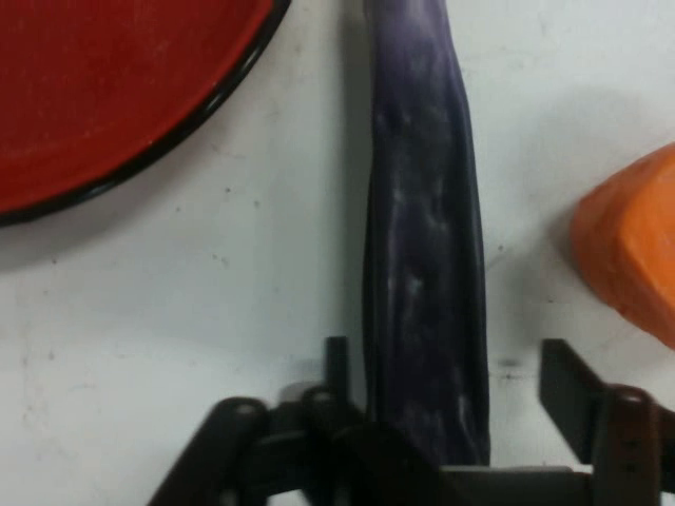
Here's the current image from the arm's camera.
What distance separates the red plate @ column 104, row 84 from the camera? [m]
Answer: Roughly 0.221 m.
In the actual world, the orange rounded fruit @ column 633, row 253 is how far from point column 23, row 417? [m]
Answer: Roughly 0.207 m.
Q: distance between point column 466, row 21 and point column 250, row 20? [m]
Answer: Roughly 0.078 m.
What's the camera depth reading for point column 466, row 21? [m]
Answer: Roughly 0.223 m.
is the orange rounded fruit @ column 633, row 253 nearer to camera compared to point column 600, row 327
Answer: Yes.
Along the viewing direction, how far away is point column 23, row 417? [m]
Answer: Roughly 0.228 m.
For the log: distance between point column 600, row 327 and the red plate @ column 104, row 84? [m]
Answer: Roughly 0.191 m.
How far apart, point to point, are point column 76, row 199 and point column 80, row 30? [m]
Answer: Roughly 0.069 m.
